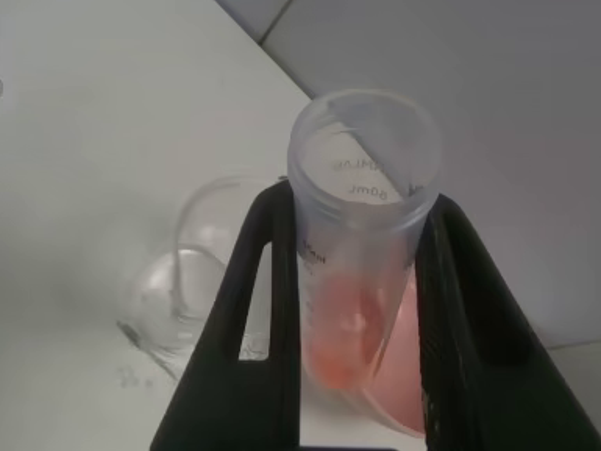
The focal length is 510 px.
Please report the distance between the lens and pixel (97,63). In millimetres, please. 352
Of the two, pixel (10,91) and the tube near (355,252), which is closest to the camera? tube near (355,252)
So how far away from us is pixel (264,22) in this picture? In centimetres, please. 41.8
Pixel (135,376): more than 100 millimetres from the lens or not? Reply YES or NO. YES
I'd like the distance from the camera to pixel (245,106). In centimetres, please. 40.3
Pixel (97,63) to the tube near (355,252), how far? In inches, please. 12.0
